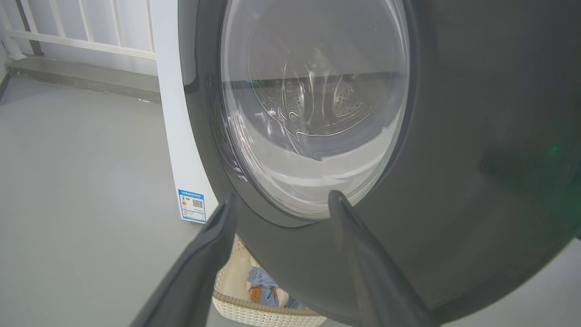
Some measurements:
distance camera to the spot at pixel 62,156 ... 771 mm
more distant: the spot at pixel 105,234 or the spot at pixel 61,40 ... The spot at pixel 61,40
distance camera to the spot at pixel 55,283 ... 452 mm
